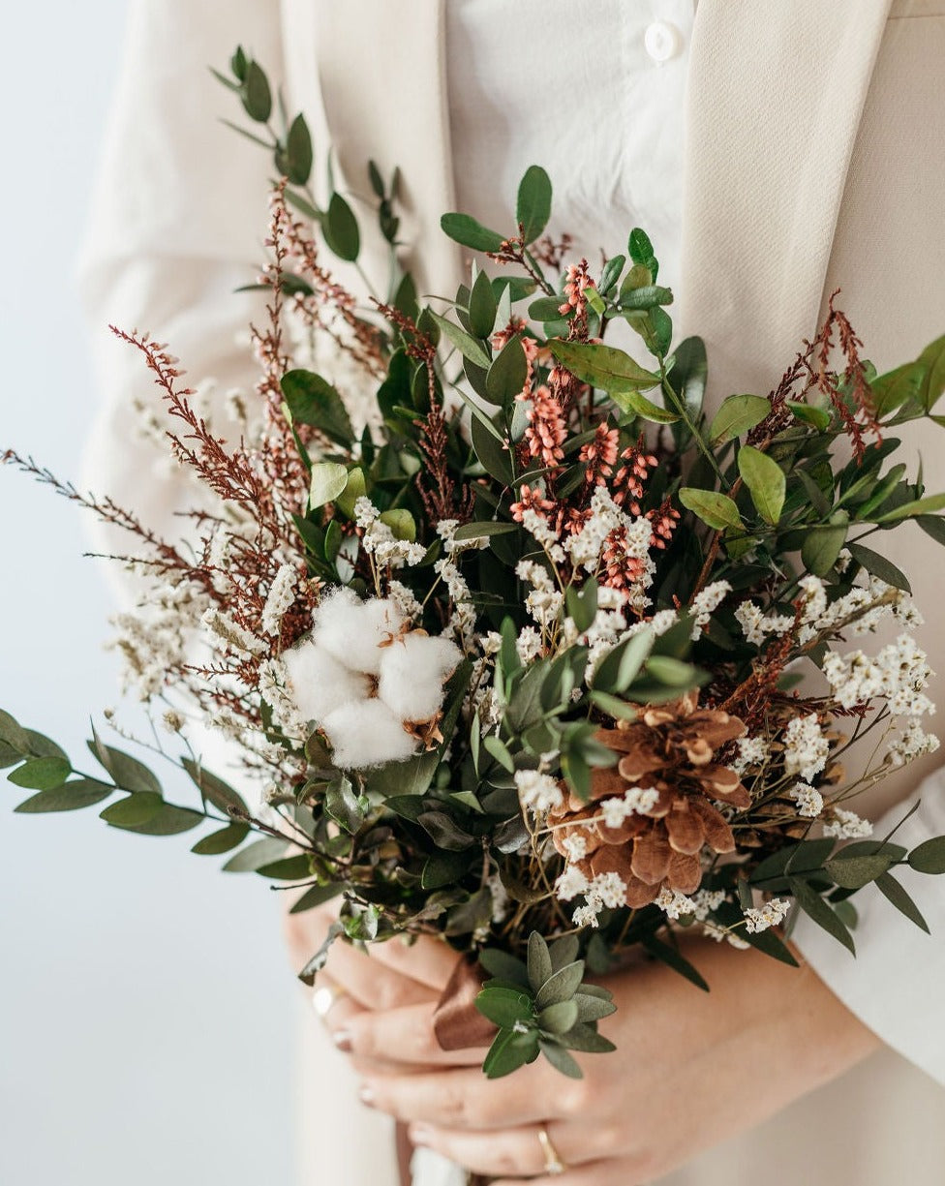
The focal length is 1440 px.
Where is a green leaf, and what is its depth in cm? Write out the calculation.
Pixel: (603, 367)
Edge pixels: (549, 346), (655, 385)
Size in pixels = √((655 − 549)² + (385 − 346)²) = 113 px
Real size ≈ 3.3 cm
Depth = focal length × real size / size in pixels = 1440 × 3.3 / 113 = 42.1 cm
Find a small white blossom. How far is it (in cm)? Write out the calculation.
Pixel: (279, 598)
Edge pixels: (267, 633), (290, 564)
Size in pixels = √((290 − 267)² + (633 − 564)²) = 73 px
Real size ≈ 2.2 cm
Depth = focal length × real size / size in pixels = 1440 × 2.2 / 73 = 43.4 cm
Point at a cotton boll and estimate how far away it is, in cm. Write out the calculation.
Pixel: (367, 736)
Edge pixels: (321, 725), (416, 745)
Size in pixels = √((416 − 321)² + (745 − 725)²) = 97 px
Real size ≈ 2.9 cm
Depth = focal length × real size / size in pixels = 1440 × 2.9 / 97 = 43.1 cm
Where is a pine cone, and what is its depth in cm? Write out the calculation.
Pixel: (674, 807)
Edge pixels: (614, 871), (712, 711)
Size in pixels = √((712 − 614)² + (871 − 711)²) = 188 px
Real size ≈ 5.3 cm
Depth = focal length × real size / size in pixels = 1440 × 5.3 / 188 = 40.6 cm
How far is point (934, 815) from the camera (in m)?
0.55
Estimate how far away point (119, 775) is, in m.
0.47
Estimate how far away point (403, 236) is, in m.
0.61
